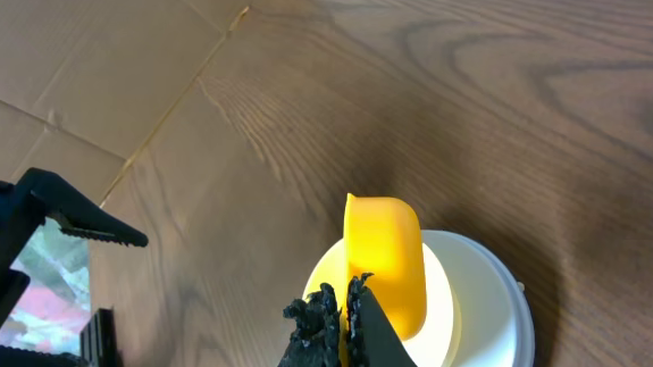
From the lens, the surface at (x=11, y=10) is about 0.678m away.
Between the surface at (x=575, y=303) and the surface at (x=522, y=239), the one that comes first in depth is the surface at (x=575, y=303).
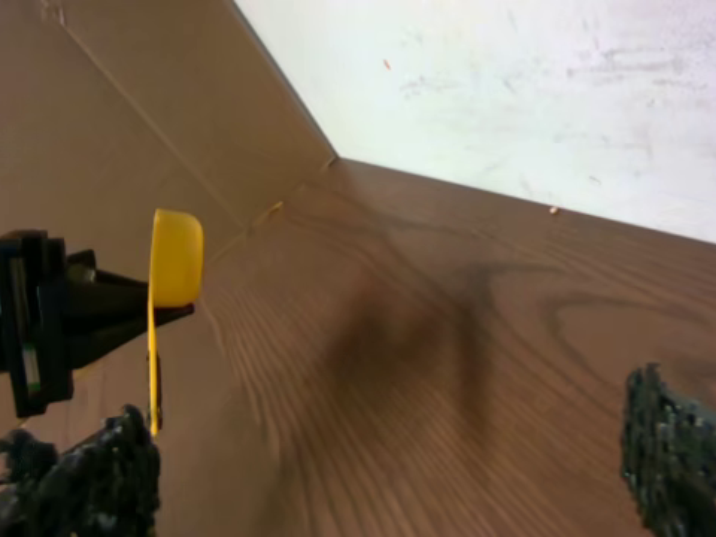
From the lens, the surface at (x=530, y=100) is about 0.392m away.
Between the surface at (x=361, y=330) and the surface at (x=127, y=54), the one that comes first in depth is the surface at (x=361, y=330).
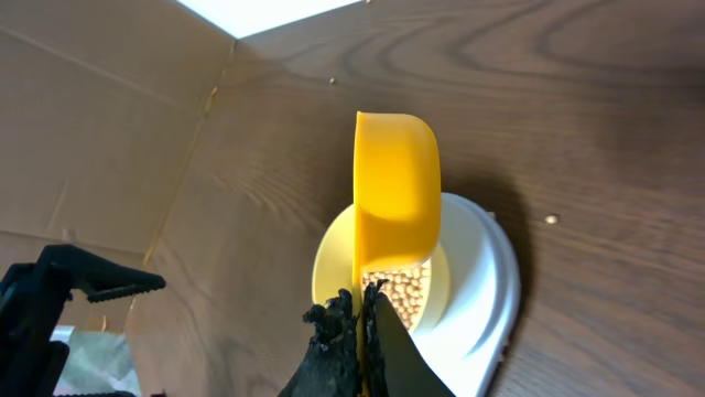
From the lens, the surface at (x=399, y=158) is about 0.107m away.
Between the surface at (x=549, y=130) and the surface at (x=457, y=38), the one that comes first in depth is the surface at (x=549, y=130).
